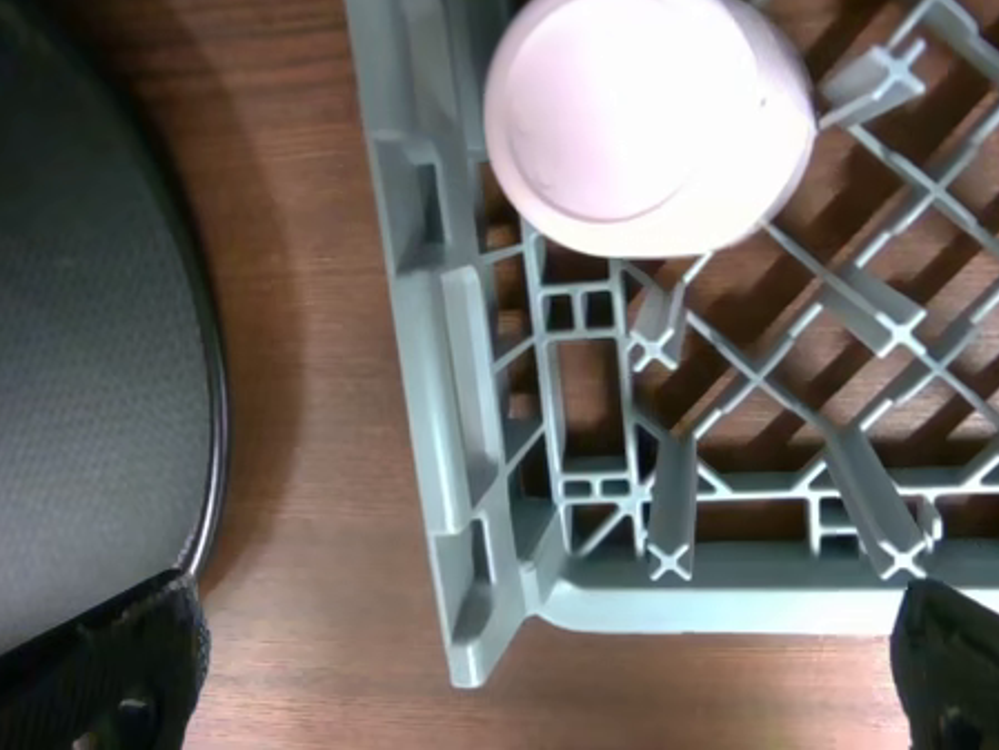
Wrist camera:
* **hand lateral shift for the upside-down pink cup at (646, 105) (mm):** right: 20
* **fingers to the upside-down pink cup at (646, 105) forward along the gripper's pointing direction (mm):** 80
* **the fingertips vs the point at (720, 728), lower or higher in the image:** higher
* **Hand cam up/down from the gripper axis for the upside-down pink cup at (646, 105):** up
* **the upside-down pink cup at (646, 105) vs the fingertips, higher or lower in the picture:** higher
